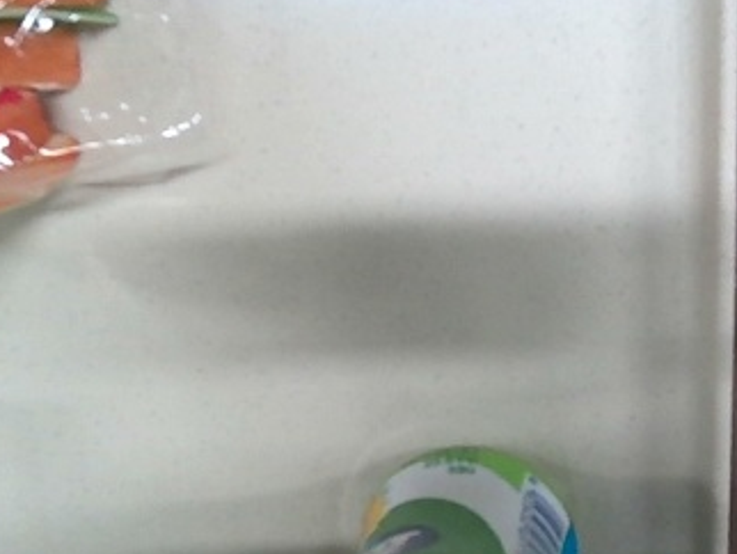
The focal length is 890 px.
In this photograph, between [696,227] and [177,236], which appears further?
[177,236]

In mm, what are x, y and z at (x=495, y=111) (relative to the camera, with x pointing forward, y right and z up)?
(185, 27, 34)

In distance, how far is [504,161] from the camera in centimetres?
18.6

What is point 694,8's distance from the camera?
172 millimetres

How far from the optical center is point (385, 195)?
0.193 meters

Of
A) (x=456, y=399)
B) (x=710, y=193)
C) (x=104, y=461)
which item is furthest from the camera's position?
(x=104, y=461)

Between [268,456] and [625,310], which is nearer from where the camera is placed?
[625,310]

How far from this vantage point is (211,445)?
0.213 meters

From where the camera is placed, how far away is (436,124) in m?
0.188

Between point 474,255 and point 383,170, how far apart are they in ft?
0.087

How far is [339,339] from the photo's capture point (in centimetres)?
20.1

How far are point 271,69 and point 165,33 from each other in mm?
23

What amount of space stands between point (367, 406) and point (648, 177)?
3.16 inches

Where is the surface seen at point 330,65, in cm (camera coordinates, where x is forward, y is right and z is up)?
(19.0, -0.7, 4.3)

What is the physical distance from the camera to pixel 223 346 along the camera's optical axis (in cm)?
20.7

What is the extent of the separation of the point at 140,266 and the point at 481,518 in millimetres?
96

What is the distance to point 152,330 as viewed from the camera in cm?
21.0
